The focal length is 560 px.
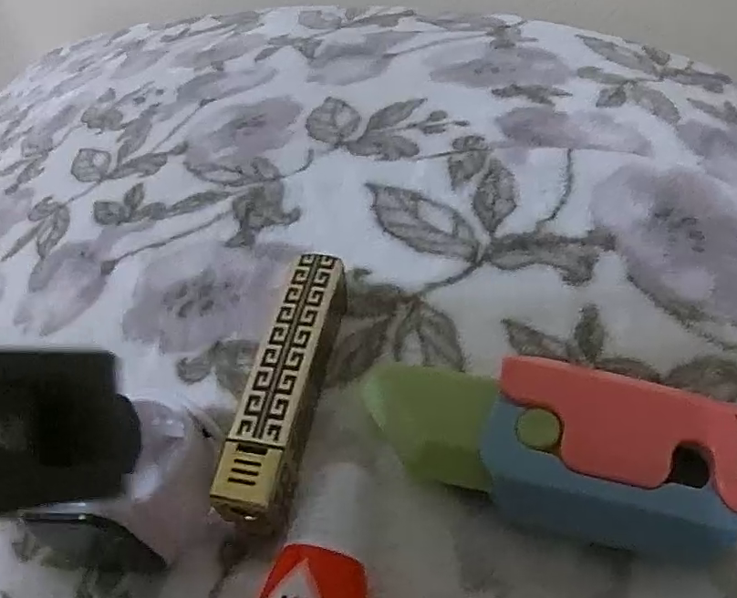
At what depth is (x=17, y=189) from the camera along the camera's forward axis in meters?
0.311

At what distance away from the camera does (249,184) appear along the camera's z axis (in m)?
0.242

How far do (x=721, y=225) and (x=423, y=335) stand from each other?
125 mm

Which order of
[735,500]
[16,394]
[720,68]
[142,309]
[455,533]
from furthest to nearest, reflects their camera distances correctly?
[720,68], [142,309], [455,533], [735,500], [16,394]

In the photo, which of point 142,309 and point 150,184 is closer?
point 142,309

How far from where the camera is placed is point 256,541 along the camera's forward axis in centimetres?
13.1

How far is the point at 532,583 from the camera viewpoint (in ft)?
0.371

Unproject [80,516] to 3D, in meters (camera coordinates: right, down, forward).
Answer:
(-0.068, 0.046, 0.111)

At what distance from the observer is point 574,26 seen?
1.094 ft

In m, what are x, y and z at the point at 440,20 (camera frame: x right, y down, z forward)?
(0.044, -0.198, 0.355)

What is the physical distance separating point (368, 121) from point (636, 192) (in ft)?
0.413

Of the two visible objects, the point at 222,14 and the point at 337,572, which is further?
the point at 222,14

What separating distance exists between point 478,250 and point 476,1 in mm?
273

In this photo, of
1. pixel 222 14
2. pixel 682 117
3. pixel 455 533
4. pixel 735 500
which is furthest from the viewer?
pixel 222 14

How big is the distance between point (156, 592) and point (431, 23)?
36.3 cm

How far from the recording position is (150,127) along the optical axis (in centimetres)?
31.4

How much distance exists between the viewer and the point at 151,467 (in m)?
0.121

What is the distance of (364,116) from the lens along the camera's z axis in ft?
0.876

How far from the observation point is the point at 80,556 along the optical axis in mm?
129

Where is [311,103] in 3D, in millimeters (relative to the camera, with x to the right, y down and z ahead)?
(-31, -106, 287)

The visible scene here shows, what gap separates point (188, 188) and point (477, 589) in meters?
0.211

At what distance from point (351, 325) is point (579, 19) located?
0.299 m
